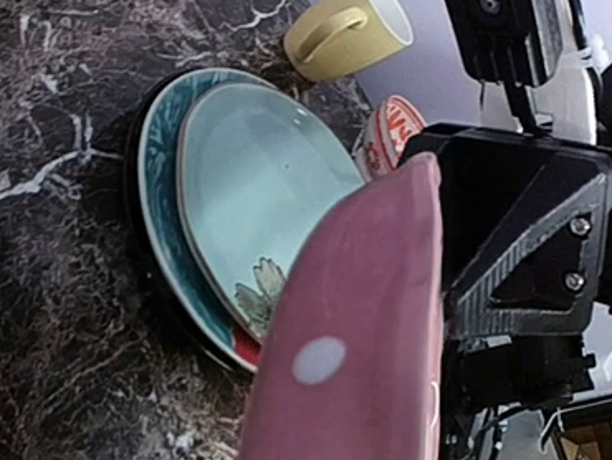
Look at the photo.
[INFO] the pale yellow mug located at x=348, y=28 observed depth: 46.5 cm
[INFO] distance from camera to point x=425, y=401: 6.0 cm
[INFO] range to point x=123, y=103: 34.0 cm
